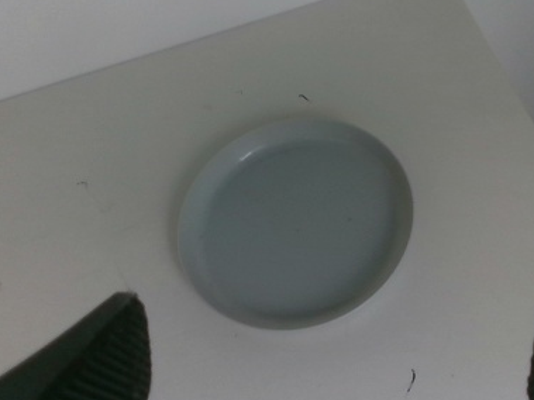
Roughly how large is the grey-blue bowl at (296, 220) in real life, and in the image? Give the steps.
True span ≈ 18.2 cm
Opposite edges: (199, 291), (392, 154)
Span in pixels = √((392 − 199)² + (291 − 154)²) = 237 px
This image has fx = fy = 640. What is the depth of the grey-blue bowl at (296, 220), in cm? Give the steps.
Distance = focal length × true span ÷ span in pixels = 640 × 18.2 ÷ 237 = 49.1 cm
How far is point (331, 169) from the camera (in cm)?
52.0
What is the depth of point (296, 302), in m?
0.46
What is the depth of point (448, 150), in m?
0.51
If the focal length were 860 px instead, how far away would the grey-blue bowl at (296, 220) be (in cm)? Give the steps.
Distance = focal length × true span ÷ span in pixels = 860 × 18.2 ÷ 237 = 66.0 cm
